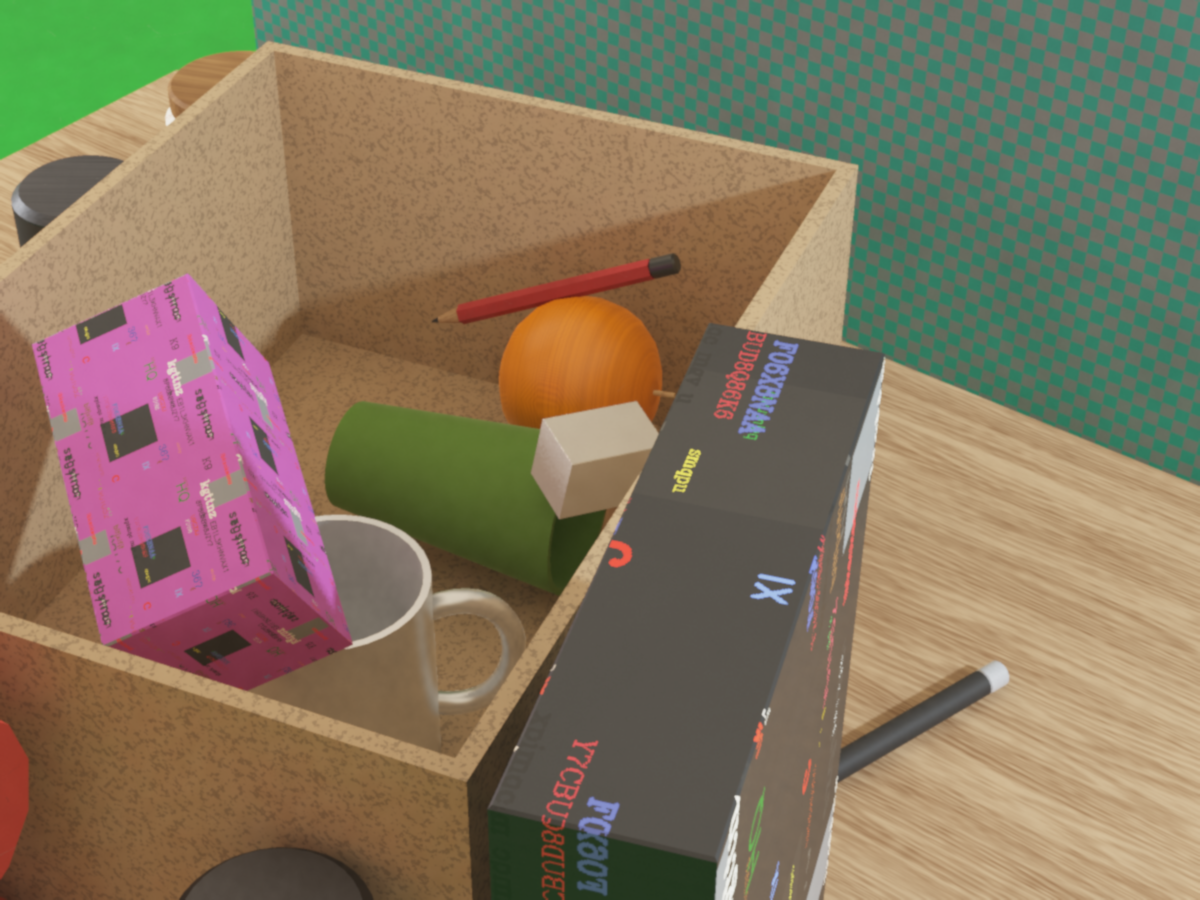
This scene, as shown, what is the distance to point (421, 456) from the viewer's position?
900 millimetres

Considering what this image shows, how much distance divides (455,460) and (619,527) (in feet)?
1.23

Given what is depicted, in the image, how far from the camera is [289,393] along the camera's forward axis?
1055mm

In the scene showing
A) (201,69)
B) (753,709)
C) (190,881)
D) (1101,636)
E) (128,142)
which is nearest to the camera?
(753,709)

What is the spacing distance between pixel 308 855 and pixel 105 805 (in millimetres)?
91

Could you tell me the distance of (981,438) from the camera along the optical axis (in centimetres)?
103.4

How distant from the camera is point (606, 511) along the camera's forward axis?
0.96 m

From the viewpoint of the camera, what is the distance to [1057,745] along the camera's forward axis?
86.7 cm

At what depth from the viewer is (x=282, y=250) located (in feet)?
3.46

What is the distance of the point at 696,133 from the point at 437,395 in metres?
0.21

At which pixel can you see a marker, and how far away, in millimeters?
[921, 718], 865 millimeters

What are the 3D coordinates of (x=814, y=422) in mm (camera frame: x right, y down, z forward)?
(59, -8, 561)

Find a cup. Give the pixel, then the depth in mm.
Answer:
[457,490], 891 mm

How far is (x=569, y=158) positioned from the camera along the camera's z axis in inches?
37.87

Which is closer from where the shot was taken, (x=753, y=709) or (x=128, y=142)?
(x=753, y=709)

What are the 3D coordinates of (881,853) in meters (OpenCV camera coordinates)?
(0.112, 0.161, 0.820)

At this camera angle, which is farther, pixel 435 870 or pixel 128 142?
pixel 128 142

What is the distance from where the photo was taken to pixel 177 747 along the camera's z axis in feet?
2.20

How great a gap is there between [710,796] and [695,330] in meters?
0.56
